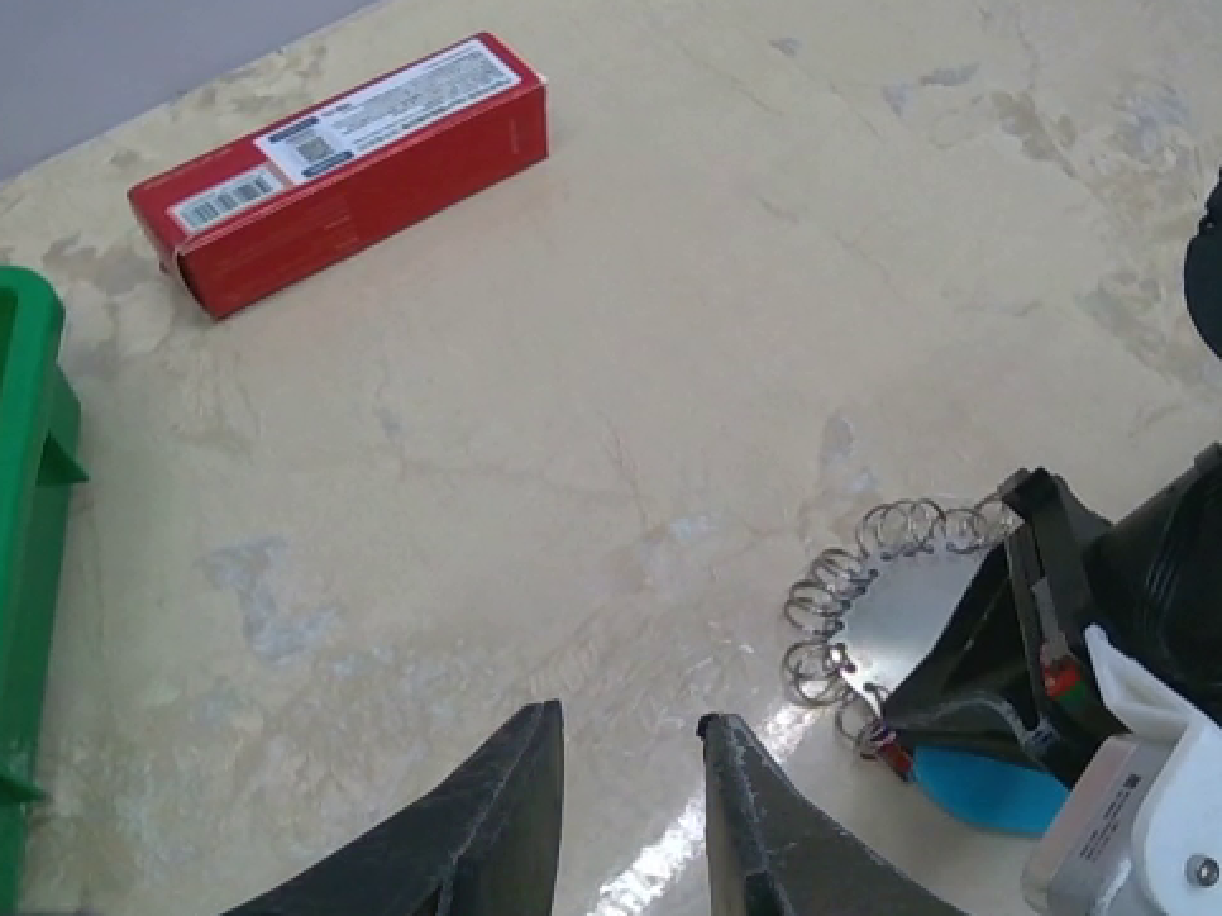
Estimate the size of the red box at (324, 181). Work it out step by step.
Actual size ~ 19.0 cm
Edge pixels: (163, 259), (541, 77)
Size in pixels = sqrt((541 - 163)**2 + (259 - 77)**2) = 420 px
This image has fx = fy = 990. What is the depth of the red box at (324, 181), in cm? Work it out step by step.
Depth = focal length * actual size / size in pixels = 990 * 19.0 / 420 = 44.8 cm
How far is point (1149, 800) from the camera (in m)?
0.175
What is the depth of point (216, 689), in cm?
34.9
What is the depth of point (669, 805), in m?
0.344
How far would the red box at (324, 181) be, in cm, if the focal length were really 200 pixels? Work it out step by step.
Depth = focal length * actual size / size in pixels = 200 * 19.0 / 420 = 9.0 cm
